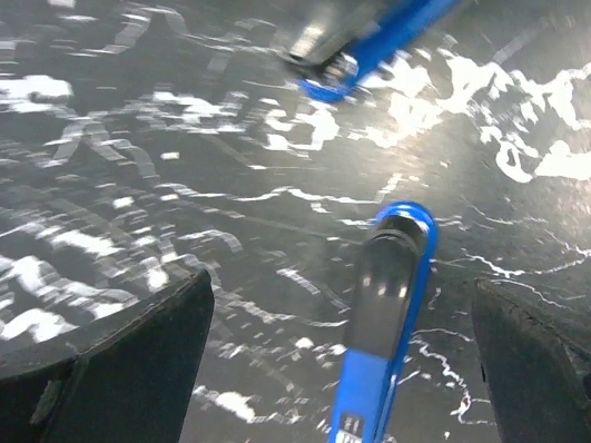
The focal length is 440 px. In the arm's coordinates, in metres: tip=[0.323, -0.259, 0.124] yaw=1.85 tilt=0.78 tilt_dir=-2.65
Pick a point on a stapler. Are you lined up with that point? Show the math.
Stapler: at (400, 246)
Where the gripper would land if lowered vertically: (366, 258)
Error right in the picture ≈ 0.016 m
Error up in the picture ≈ 0.007 m
Picture right, in the arm's axes = (cos(yaw), sin(yaw)) = (cos(1.85), sin(1.85)) = (-0.276, 0.961)
Picture up, in the arm's axes = (-sin(yaw), cos(yaw)) = (-0.961, -0.276)
Move = error right * picture right + error up * picture up = 0.016 * (-0.276, 0.961) + 0.007 * (-0.961, -0.276) = (-0.011, 0.013) m
New position = tip + move = (0.323, -0.259) + (-0.011, 0.013) = (0.312, -0.246) m
Length of the move = sqrt((-0.011)^2 + 0.013^2) = 0.017 m
Lined up (within 0.02 m)? 0.017 < 0.02, so yes
